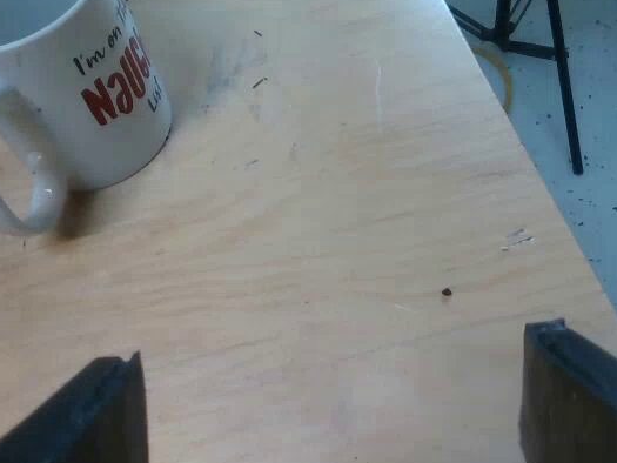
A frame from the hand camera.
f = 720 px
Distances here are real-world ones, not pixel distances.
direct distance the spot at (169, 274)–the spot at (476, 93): 17.3 cm
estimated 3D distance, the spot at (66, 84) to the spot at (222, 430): 15.5 cm
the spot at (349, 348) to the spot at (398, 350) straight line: 2.0 cm
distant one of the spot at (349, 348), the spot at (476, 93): the spot at (476, 93)
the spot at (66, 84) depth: 29.9 cm
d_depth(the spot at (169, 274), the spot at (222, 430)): 4.2 cm
